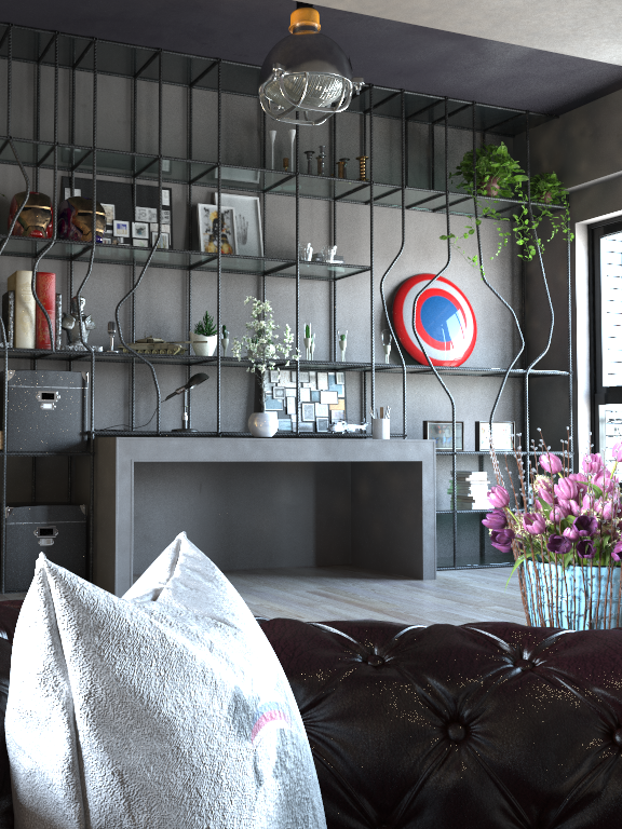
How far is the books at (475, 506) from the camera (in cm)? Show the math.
Edge pixels: (455, 506), (492, 506)
Real size ≈ 26.2 cm
Size in the image = 492 − 455 = 37 px
Focal length ≈ 960 px
Distance = focal length × real size ÷ size in the image = 960 × 26.2 ÷ 37 = 679.8 cm
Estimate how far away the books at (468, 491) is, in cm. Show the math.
Edge pixels: (446, 490), (490, 490)
Real size ≈ 31.1 cm
Size in the image = 490 − 446 = 44 px
Distance = focal length × real size ÷ size in the image = 960 × 31.1 ÷ 44 = 678.5 cm
